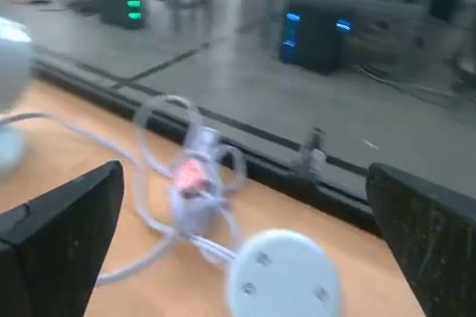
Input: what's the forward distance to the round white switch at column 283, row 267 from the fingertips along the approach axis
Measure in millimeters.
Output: 70
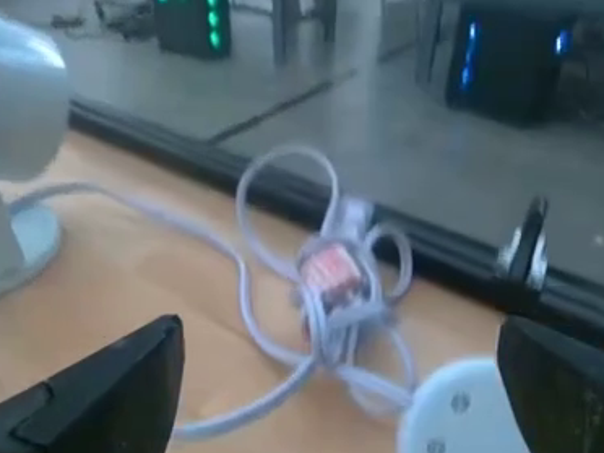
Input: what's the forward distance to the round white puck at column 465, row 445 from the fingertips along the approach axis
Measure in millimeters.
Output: 66
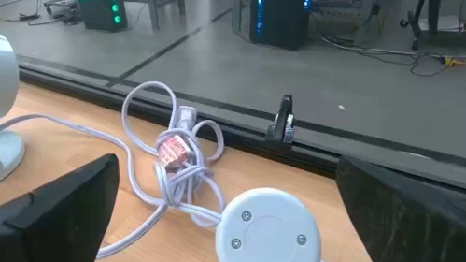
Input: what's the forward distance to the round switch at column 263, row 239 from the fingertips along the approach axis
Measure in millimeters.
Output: 68
